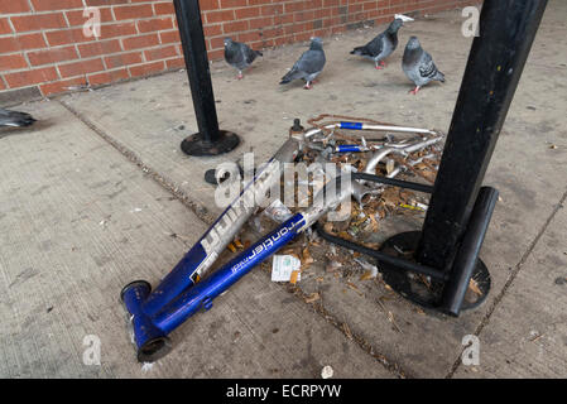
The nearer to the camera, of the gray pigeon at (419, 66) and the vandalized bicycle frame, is the vandalized bicycle frame.
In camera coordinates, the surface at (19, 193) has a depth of 1.2 m.
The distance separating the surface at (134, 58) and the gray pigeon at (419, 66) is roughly 1.4 m.
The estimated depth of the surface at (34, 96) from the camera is 1.9 m.
